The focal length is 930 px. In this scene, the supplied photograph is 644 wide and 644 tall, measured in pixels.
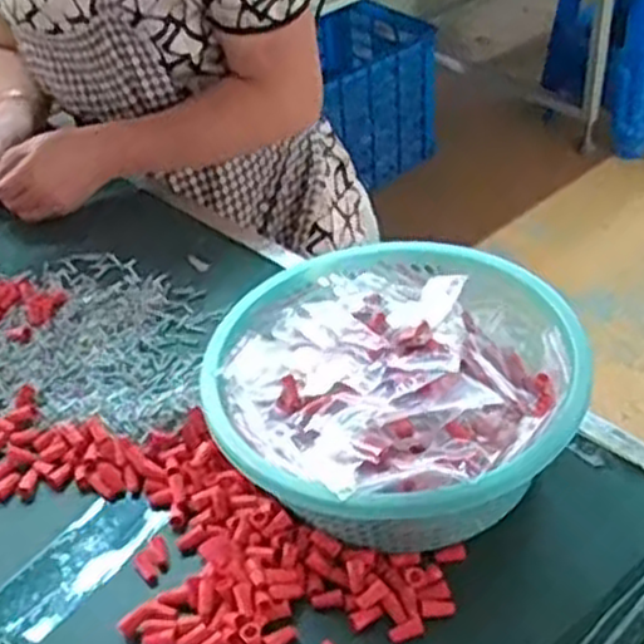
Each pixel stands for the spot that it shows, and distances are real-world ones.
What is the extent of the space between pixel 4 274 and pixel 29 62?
0.312m

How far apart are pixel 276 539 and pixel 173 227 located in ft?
1.465

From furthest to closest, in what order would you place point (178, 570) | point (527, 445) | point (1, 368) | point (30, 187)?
point (30, 187) → point (1, 368) → point (178, 570) → point (527, 445)

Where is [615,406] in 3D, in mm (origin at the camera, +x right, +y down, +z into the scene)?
(572, 163, 1763)

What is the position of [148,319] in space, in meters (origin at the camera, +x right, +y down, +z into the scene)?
(-0.161, -0.001, 0.886)

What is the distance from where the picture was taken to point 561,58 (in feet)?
8.686

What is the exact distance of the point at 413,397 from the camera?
632mm

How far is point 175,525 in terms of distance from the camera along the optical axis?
69.6cm

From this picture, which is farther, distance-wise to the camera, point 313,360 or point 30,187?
point 30,187

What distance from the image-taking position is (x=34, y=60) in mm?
1122

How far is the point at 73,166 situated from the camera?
1.012 m

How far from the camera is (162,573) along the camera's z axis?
668 mm

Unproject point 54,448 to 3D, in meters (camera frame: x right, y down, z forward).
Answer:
(-0.213, 0.102, 0.756)

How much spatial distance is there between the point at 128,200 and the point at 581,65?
188.9 cm

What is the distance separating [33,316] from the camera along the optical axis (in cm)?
89.5

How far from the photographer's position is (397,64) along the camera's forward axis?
89.81 inches

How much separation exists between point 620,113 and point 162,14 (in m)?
1.729

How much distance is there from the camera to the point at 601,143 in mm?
2388

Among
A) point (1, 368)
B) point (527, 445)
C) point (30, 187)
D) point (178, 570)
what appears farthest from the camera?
point (30, 187)

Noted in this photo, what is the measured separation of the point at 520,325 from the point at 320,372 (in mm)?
174

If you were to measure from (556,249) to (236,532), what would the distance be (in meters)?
1.544

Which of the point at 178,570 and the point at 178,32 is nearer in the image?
the point at 178,570

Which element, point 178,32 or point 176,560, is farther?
point 178,32
